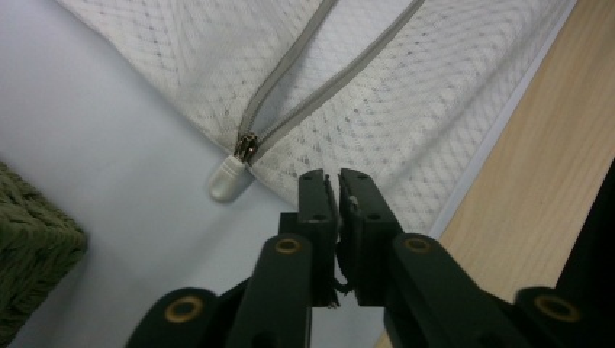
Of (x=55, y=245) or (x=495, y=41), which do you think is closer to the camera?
(x=55, y=245)

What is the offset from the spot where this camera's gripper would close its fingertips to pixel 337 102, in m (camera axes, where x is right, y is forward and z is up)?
(0.003, 0.024, 0.039)

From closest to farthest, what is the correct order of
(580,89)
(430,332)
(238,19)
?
(430,332), (238,19), (580,89)

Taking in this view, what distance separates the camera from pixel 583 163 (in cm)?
15.8

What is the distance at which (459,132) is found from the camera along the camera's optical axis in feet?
0.45

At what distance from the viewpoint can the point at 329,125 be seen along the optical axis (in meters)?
0.13

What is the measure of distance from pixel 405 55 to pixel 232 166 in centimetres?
9.4

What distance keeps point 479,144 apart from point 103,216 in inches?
6.42

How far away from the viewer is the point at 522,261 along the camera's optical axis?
5.68 inches

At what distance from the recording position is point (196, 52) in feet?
0.43

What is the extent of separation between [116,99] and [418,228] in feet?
0.47

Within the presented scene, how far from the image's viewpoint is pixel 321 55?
145mm

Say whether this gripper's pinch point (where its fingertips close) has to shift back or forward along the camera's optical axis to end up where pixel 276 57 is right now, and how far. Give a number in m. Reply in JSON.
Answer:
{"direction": "forward", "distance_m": 0.025}

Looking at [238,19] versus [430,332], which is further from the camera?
[238,19]

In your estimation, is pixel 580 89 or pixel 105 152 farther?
pixel 580 89

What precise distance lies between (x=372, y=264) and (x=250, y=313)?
36 millimetres

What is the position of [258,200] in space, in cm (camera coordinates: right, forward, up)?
(-2.0, 13.2, -1.1)

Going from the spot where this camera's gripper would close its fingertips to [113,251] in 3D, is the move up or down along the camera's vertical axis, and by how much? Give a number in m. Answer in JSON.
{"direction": "down", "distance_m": 0.024}

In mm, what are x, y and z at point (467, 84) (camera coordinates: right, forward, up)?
(71, 138, 40)

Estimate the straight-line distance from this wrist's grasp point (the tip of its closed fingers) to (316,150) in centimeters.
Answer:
2.3

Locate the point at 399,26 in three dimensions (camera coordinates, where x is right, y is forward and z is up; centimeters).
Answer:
(4.4, 15.1, 7.1)

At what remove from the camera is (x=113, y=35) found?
5.51 inches

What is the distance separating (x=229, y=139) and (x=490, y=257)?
12.9 cm

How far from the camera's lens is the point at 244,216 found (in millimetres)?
131

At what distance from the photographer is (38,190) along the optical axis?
0.13m

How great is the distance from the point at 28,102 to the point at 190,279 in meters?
0.11

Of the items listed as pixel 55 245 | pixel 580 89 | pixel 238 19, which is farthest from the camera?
pixel 580 89
